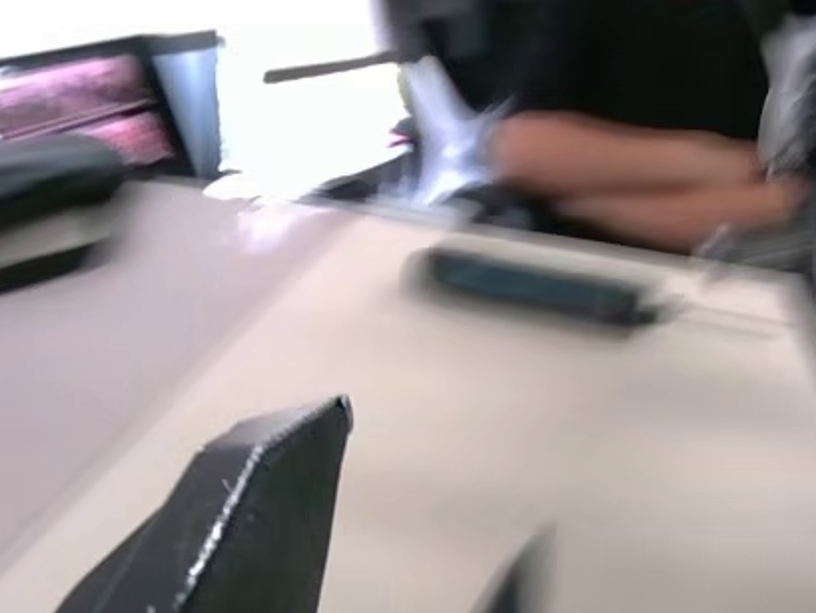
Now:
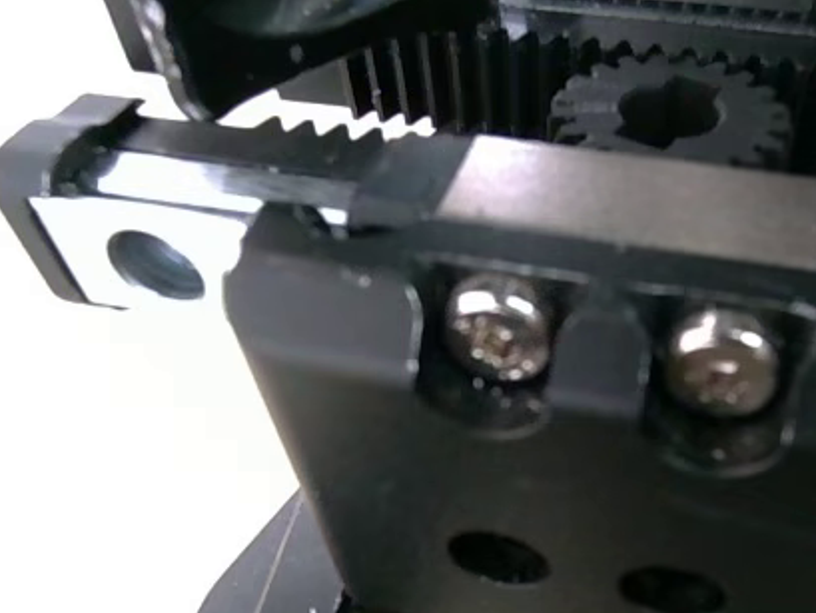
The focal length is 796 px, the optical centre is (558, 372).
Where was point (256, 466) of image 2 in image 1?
out of view
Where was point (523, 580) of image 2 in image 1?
out of view
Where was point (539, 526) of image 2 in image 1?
out of view
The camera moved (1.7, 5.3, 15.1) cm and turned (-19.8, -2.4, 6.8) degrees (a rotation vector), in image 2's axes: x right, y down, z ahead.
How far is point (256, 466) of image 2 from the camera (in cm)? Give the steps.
In image 1: out of view, so can't triangulate
Estimated depth ≈ 10.7 cm
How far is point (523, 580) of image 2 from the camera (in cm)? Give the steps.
In image 1: out of view, so can't triangulate
Estimated depth ≈ 5.7 cm
